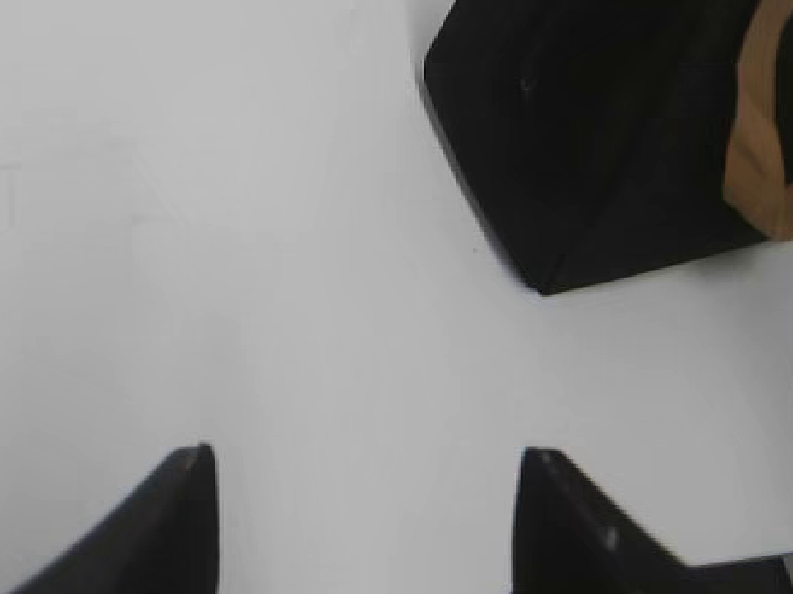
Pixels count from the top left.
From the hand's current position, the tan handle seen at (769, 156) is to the right.
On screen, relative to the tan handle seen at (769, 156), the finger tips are lower.
